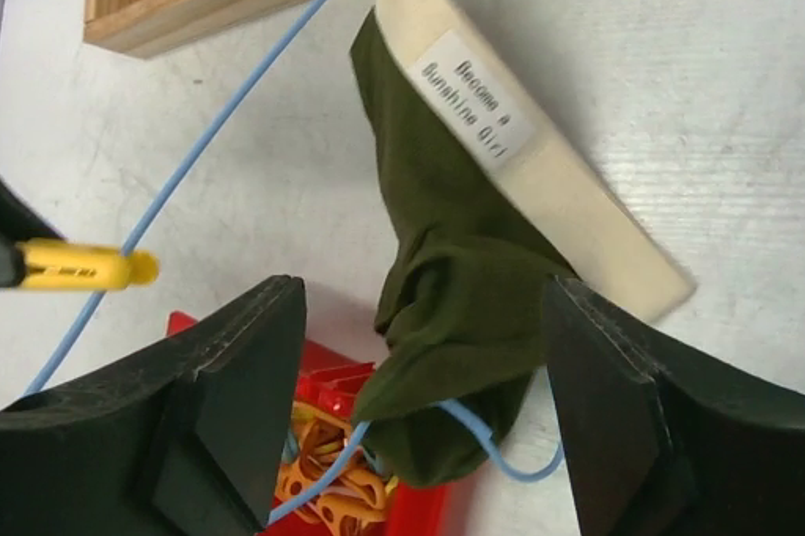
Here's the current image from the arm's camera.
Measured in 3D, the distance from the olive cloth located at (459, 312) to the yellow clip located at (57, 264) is 0.149 meters.
